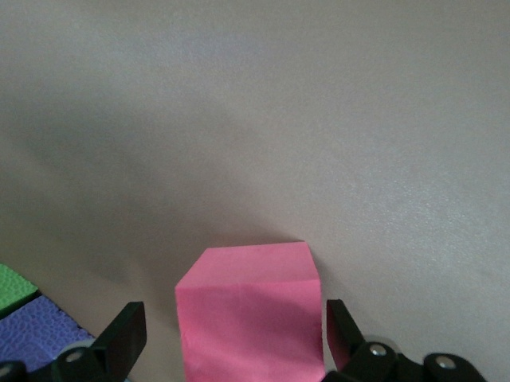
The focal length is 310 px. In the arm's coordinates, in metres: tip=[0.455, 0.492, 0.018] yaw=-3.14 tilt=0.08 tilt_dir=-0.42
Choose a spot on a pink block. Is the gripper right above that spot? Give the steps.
Pink block: pixel (249, 300)
Spot straight below the gripper: (236, 304)
Gap right in the image ≈ 0.010 m
Gap up in the image ≈ 0.019 m
Image right, in the arm's axes = (cos(yaw), sin(yaw)) = (cos(-3.14), sin(-3.14)) = (-1.000, -0.002)
Image up, in the arm's axes = (-sin(yaw), cos(yaw)) = (0.002, -1.000)
Move = gap right × image right + gap up × image up = 0.010 × (-1.000, -0.002) + 0.019 × (0.002, -1.000) = (-0.010, -0.019) m
Goal = tip + move = (0.455, 0.492) + (-0.010, -0.019) = (0.445, 0.473) m
Length of the move = √((-0.010)² + (-0.019)²) = 0.021 m
Lined up (within 0.02 m)? 0.021 ≥ 0.02, so no
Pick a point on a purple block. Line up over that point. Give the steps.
Purple block: pixel (40, 329)
Spot straight below the gripper: (236, 304)
Gap right in the image ≈ -0.110 m
Gap up in the image ≈ -0.017 m
Image right, in the arm's axes = (cos(yaw), sin(yaw)) = (cos(-3.14), sin(-3.14)) = (-1.000, -0.002)
Image up, in the arm's axes = (-sin(yaw), cos(yaw)) = (0.002, -1.000)
Move = gap right × image right + gap up × image up = -0.110 × (-1.000, -0.002) + (-0.017) × (0.002, -1.000) = (0.110, 0.017) m
Goal = tip + move = (0.455, 0.492) + (0.110, 0.017) = (0.565, 0.509) m
Length of the move = √(0.110² + 0.017²) = 0.111 m
Already lined up (within 0.02 m)? 0.111 ≥ 0.02, so no
